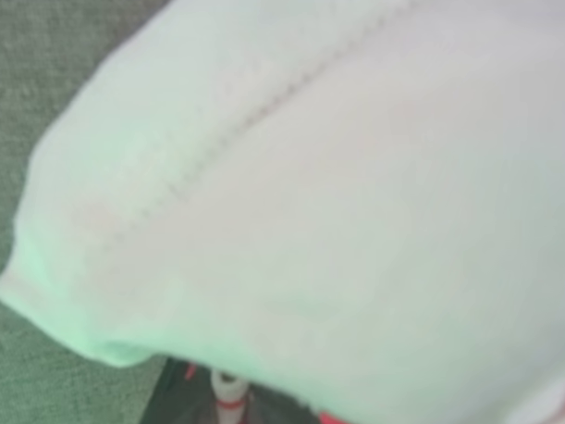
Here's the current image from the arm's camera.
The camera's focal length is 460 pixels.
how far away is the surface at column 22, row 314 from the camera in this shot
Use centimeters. 8
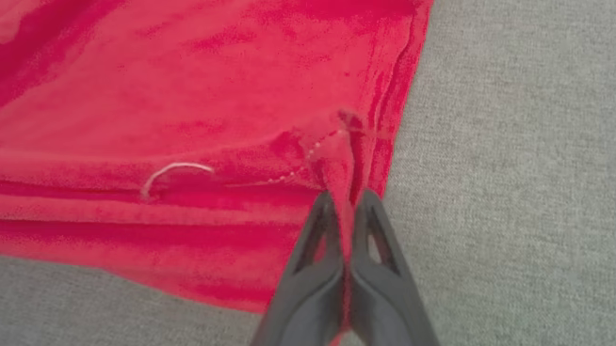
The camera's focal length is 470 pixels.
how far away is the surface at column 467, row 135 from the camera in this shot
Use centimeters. 19
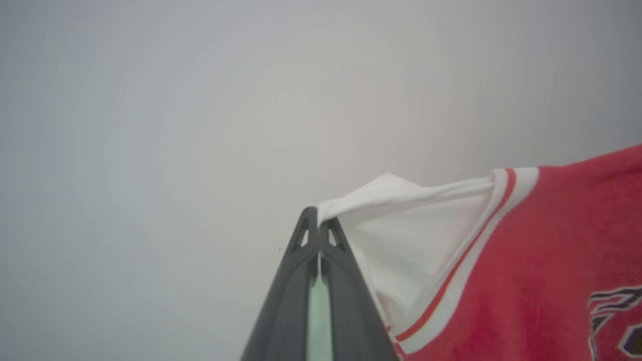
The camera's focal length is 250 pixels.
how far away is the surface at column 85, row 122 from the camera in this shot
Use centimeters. 27
